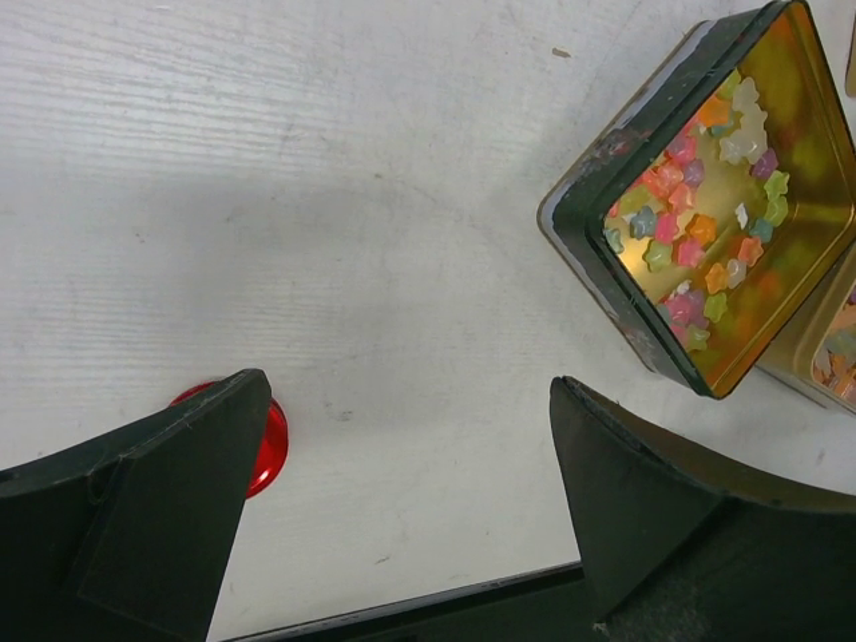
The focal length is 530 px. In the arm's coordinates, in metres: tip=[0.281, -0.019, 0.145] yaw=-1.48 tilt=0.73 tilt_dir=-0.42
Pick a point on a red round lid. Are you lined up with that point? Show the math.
Red round lid: pixel (274, 442)
Going straight down, the gripper lands at: (315, 296)
Offset right in the picture: about -0.026 m
Offset up in the picture: about -0.072 m
Picture right, in the arm's axes = (cos(yaw), sin(yaw)) = (cos(-1.48), sin(-1.48)) = (0.091, -0.996)
Picture up, in the arm's axes = (-sin(yaw), cos(yaw)) = (0.996, 0.091)
Move = offset right * picture right + offset up * picture up = -0.026 * (0.091, -0.996) + (-0.072) * (0.996, 0.091) = (-0.074, 0.019) m
Target = tip + move = (0.281, -0.019) + (-0.074, 0.019) = (0.207, 0.000) m
Distance to move = sqrt((-0.074)^2 + 0.019^2) = 0.076 m
Lined up (within 0.02 m)? 0.076 >= 0.02, so no
